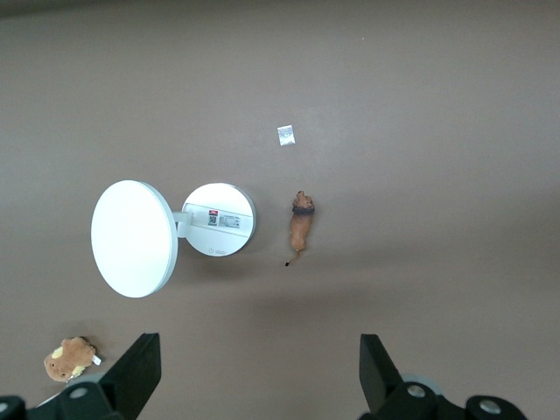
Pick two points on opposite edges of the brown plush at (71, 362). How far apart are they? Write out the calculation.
True size ≈ 5.8 cm
Edge pixels: (57, 348), (81, 371)
Apparent size = sqrt((81 - 57)^2 + (371 - 348)^2) = 33 px
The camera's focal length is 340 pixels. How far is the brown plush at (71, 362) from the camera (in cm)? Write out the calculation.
Distance = focal length * true size / apparent size = 340 * 5.8 / 33 = 59.8 cm
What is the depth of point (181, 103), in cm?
56.5
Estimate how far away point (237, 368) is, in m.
0.598
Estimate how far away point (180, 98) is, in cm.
56.5
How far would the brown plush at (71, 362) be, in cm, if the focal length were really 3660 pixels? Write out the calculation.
Distance = focal length * true size / apparent size = 3660 * 5.8 / 33 = 643.3 cm
